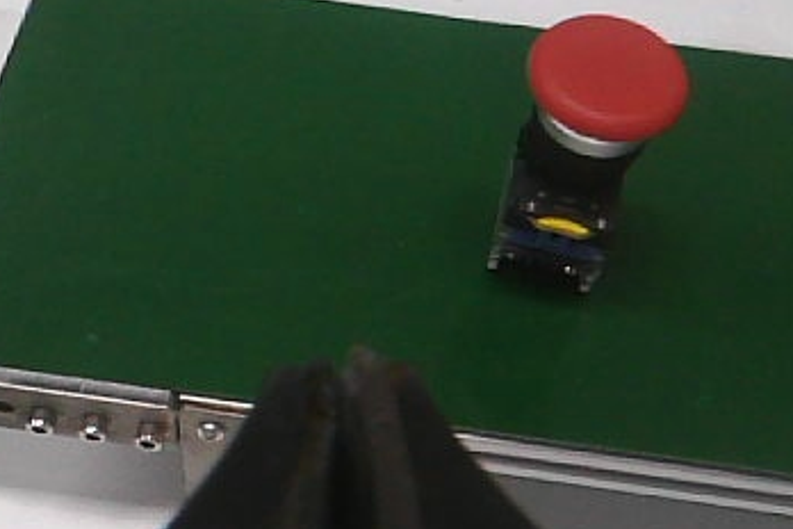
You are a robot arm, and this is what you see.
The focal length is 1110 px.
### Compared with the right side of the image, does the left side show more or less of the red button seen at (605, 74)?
Less

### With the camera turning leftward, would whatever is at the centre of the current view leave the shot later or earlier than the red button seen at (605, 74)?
Later

